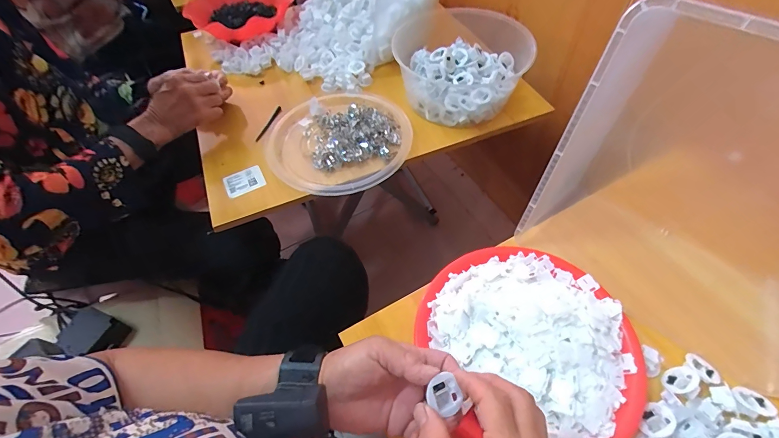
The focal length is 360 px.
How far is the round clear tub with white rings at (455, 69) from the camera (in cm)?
64.9
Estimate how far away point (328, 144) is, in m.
0.598
